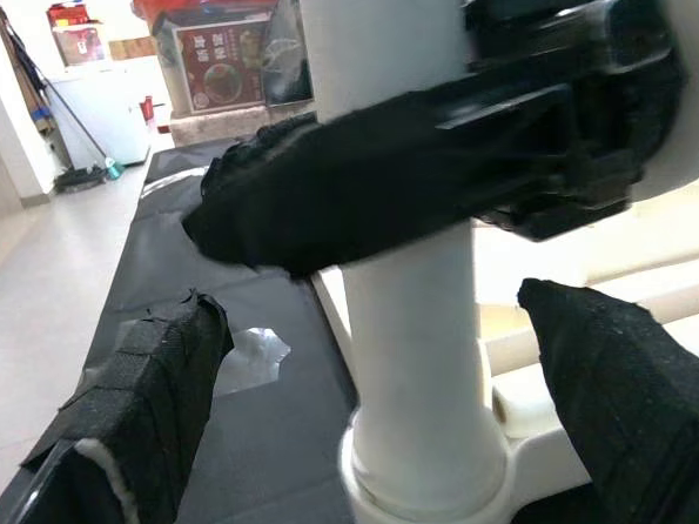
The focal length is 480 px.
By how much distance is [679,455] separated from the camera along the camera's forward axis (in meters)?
0.06

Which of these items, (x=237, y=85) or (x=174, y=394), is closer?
(x=174, y=394)

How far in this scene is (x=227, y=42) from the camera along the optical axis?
3.572ft

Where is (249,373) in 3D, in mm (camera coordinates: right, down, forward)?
(-58, 64, 276)

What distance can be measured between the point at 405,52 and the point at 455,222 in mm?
34

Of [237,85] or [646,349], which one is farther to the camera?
[237,85]

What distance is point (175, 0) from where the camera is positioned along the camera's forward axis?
1.04 m

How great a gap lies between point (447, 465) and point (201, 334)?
0.299ft

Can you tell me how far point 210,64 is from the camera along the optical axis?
1.10 meters

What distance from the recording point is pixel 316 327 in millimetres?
311

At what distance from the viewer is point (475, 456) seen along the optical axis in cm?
14.4

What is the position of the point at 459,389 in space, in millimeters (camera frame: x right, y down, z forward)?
(31, 35, 134)

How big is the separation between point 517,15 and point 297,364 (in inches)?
8.85

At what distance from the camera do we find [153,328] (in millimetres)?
79

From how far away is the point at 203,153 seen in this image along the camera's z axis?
77.7cm

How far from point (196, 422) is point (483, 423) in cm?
9.4

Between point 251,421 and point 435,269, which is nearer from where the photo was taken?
point 435,269

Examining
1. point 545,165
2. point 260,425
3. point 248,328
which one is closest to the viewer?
point 545,165

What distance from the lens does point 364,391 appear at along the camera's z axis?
14.2 cm

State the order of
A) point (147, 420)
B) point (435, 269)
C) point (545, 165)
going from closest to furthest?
1. point (147, 420)
2. point (545, 165)
3. point (435, 269)

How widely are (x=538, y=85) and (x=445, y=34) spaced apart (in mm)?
21

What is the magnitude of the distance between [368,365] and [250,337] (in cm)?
18.8

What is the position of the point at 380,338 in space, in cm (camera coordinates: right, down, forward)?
(0.8, 2.0, 12.6)
